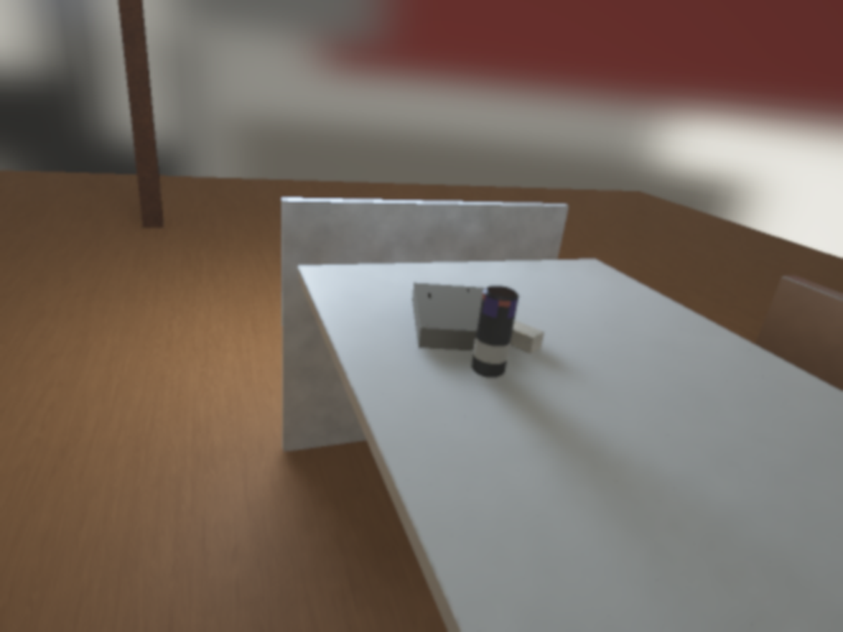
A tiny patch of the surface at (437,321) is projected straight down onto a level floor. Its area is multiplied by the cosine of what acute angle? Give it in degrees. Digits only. 2
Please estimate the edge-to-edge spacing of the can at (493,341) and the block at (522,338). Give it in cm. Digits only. 7.8
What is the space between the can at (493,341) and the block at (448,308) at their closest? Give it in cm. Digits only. 3.6
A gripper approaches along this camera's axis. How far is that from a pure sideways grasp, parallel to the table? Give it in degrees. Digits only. 24
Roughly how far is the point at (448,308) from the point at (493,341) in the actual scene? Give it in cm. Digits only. 18.1
